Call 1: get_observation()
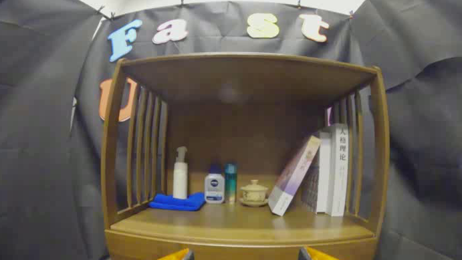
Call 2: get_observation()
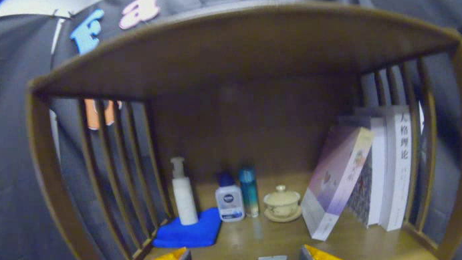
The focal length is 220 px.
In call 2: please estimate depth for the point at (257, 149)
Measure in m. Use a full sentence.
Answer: Seen from the camera, the point at (257, 149) lies at a depth of 0.529 m.
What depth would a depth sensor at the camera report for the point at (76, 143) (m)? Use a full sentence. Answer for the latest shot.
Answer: Seen from the camera, the point at (76, 143) lies at a depth of 0.910 m.
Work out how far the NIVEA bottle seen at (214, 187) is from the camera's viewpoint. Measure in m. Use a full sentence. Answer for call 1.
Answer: The z-distance from the camera to the NIVEA bottle seen at (214, 187) is 0.666 m.
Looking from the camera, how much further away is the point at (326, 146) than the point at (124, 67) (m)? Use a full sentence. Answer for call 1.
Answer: The depth gap between the point at (124, 67) and the farther point at (326, 146) is 0.103 m.
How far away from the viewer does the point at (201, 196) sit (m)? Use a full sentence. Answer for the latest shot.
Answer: The z-distance from the camera to the point at (201, 196) is 0.544 m.
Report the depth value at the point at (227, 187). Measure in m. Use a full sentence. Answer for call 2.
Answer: The point at (227, 187) sits 0.494 m from the camera.
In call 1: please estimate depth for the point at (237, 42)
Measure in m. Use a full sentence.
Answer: The range from the camera to the point at (237, 42) is 1.070 m.
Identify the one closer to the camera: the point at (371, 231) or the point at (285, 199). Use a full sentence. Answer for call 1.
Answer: Between the point at (285, 199) and the point at (371, 231), the nearer to the camera turns out to be the point at (371, 231).
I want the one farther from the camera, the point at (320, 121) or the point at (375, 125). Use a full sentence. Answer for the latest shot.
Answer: Of the point at (320, 121) and the point at (375, 125), the one with the larger depth is the point at (320, 121).
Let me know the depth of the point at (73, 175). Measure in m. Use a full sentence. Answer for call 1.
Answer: The photo places the point at (73, 175) at a depth of 1.042 m.
